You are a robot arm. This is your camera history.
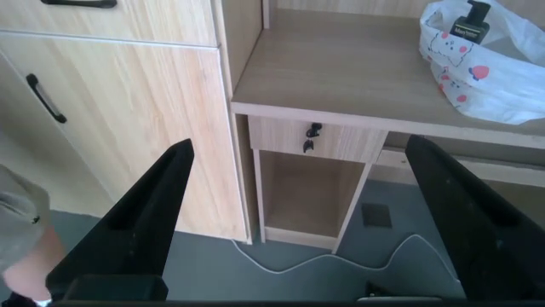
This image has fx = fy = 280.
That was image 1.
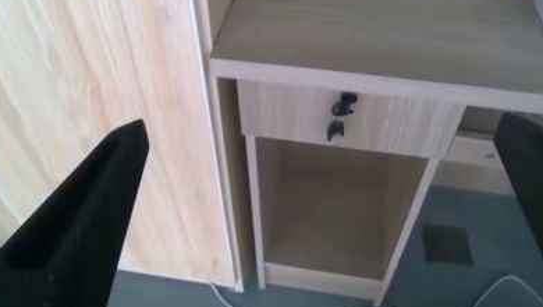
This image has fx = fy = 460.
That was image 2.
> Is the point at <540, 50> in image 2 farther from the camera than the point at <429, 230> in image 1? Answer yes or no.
No.
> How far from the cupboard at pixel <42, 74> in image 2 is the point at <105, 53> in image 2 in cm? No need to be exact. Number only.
11
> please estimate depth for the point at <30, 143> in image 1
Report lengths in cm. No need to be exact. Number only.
74
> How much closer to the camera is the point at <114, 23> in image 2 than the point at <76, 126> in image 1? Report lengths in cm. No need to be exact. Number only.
13
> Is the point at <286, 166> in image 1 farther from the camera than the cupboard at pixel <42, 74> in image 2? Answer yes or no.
Yes.
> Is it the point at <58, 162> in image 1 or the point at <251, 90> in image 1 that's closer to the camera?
point at <251, 90> in image 1
